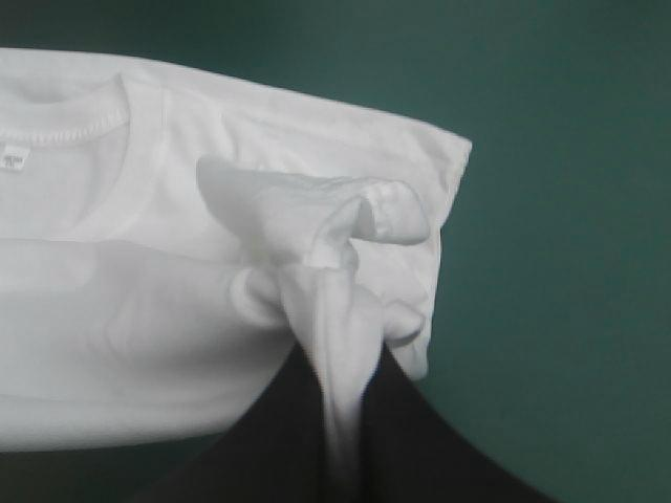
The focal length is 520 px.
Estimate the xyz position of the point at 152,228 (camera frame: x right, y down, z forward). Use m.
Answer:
(-0.099, 0.001, 0.284)

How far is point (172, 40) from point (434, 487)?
0.34m

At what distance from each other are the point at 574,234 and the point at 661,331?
0.226 ft

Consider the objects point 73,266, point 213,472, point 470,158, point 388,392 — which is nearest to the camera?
point 213,472

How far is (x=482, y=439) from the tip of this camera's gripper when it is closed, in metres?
0.19

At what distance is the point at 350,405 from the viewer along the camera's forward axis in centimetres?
9.4

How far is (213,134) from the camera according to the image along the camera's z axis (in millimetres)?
306

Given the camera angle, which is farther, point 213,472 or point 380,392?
point 380,392

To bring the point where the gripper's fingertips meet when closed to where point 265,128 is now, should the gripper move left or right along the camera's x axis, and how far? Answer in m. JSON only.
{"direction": "left", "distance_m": 0.043}

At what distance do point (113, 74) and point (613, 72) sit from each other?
310 mm

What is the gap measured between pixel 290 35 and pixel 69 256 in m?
0.19

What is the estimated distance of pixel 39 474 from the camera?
10.68 inches

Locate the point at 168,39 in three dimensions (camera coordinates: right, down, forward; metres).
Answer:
(-0.110, -0.125, 0.346)

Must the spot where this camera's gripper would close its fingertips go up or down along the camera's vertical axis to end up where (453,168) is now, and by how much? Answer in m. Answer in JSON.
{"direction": "up", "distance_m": 0.068}

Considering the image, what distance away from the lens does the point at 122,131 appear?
0.990 feet

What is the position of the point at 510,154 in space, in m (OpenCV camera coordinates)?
(0.107, -0.044, 0.318)

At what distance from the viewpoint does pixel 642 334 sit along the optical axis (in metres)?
0.29

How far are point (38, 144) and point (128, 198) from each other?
0.07 metres

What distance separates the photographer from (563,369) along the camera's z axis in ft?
0.94

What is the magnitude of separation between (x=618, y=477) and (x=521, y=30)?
0.27m

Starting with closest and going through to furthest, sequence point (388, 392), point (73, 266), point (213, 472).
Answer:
point (213, 472) → point (388, 392) → point (73, 266)

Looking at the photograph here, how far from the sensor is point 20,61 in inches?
12.63

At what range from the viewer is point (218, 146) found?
30.4 cm

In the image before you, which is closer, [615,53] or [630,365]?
[630,365]

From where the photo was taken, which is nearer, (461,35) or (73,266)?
(73,266)

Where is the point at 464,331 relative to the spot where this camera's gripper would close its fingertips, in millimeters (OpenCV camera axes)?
(72, 26, 169)

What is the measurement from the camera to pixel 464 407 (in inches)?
11.07
